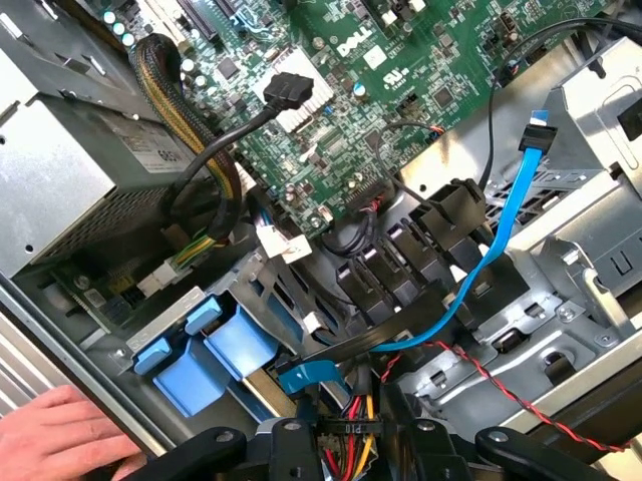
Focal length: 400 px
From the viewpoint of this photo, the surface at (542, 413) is 16.9 cm away.
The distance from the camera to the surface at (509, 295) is 23.1 cm.
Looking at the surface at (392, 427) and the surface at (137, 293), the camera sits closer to the surface at (392, 427).
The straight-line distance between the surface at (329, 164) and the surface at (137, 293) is 16.1 cm.
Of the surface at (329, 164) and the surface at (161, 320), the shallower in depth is the surface at (161, 320).
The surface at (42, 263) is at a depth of 17.2 cm.
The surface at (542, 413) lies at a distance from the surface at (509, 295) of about 7.7 cm.
